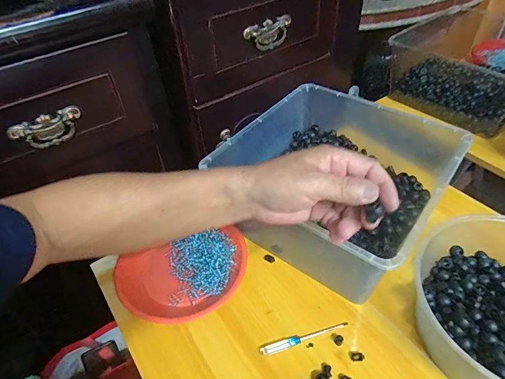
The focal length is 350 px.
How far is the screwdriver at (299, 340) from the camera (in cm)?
46.7
